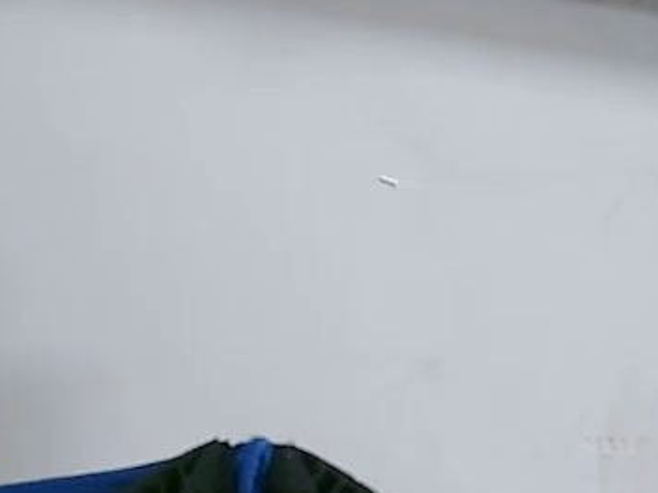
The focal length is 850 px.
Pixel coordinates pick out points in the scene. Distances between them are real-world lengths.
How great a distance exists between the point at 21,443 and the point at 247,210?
136 millimetres

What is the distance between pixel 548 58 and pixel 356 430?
16.3 cm

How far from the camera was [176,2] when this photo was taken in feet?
0.866

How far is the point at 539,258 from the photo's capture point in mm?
318

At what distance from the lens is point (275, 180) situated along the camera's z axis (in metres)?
0.294

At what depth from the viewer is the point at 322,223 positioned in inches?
11.93

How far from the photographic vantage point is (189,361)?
12.74 inches

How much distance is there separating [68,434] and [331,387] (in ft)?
0.350

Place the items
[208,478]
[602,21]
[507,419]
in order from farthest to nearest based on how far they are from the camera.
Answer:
[507,419], [602,21], [208,478]

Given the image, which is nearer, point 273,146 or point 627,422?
point 273,146

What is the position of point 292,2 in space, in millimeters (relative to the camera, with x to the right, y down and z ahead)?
(-11, -75, 266)

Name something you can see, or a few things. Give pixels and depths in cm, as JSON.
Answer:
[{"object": "white wall", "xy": [341, 198], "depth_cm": 30.0}]

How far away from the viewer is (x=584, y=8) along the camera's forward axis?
10.81 inches

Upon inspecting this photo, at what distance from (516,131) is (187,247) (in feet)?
0.400

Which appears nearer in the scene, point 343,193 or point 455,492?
point 343,193

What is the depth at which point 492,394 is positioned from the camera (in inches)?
13.61

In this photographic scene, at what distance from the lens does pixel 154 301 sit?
12.25 inches

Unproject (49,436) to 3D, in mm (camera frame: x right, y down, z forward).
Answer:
(-111, 76, 334)
